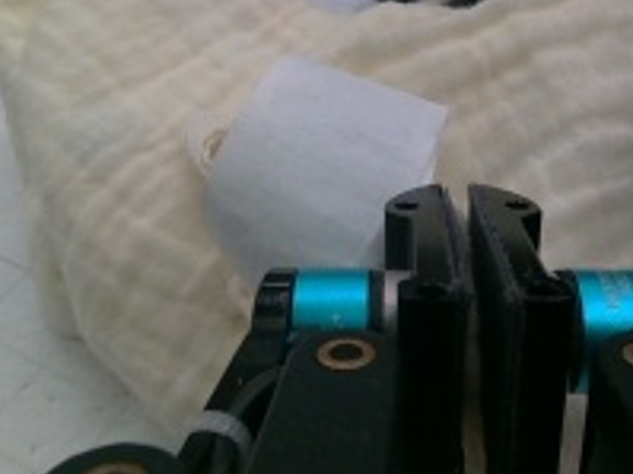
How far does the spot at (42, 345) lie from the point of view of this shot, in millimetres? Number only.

173

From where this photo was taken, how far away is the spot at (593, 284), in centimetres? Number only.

8.0

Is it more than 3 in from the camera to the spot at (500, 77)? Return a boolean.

True

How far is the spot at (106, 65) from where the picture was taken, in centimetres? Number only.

16.4

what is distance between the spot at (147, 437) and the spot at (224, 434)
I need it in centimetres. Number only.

9.1

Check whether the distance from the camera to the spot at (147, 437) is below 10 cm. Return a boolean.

False

